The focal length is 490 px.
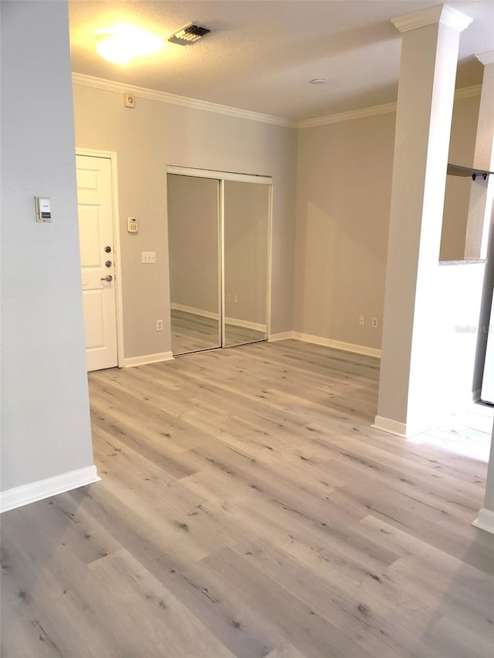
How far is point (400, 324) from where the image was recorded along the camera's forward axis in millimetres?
3291

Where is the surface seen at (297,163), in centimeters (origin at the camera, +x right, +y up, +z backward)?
(64, 210, -619)

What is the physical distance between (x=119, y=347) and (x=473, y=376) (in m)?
3.31

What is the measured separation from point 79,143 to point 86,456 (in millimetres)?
3024

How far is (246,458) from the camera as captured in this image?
118 inches

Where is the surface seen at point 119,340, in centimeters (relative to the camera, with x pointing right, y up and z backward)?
(-130, -12, -496)

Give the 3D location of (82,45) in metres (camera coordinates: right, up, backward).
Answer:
(-1.21, 2.09, -3.60)

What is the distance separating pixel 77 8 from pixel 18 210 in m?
1.58

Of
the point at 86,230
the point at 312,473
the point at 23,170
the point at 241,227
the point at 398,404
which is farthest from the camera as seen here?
the point at 241,227

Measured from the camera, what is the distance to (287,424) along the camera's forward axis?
3.54 meters

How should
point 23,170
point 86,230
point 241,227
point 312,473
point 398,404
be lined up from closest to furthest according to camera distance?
1. point 23,170
2. point 312,473
3. point 398,404
4. point 86,230
5. point 241,227

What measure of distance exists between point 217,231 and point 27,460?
3701mm

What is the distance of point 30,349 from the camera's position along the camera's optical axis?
239 cm

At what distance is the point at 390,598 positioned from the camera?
1.87 meters

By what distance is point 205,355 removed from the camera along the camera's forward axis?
551 centimetres

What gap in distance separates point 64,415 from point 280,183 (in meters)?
4.39

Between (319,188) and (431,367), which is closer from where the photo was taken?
(431,367)

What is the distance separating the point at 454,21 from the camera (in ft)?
9.84

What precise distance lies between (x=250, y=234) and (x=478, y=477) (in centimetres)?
392

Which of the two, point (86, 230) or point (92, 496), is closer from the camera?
point (92, 496)

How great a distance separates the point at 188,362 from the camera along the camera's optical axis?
5.24 metres

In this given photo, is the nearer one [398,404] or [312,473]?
[312,473]

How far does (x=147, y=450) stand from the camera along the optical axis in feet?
10.1
